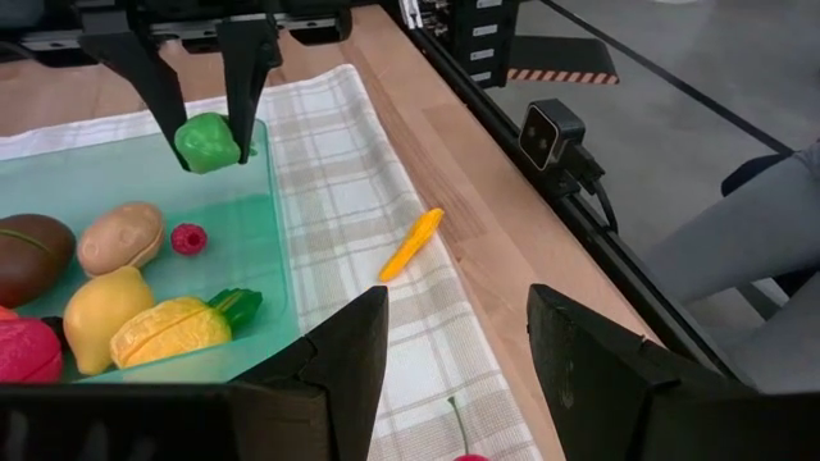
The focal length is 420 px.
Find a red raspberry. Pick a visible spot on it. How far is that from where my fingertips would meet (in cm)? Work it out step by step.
Where the fingertips would meet: pixel (452, 307), depth ≈ 11.0 cm
Red raspberry: pixel (188, 237), depth ≈ 29.3 cm
Forward = object depth − fingertip depth = 29.3 − 11.0 = 18.3 cm
Right of the fingertips ≈ -16.9 cm
Down from the fingertips ≈ -1.7 cm
Distance = √(forward² + right² + down²) = √(18.3² + (-16.9)² + (-1.7)²) = 25.0 cm
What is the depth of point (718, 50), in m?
2.39
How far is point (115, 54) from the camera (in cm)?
21.9
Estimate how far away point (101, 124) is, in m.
0.42
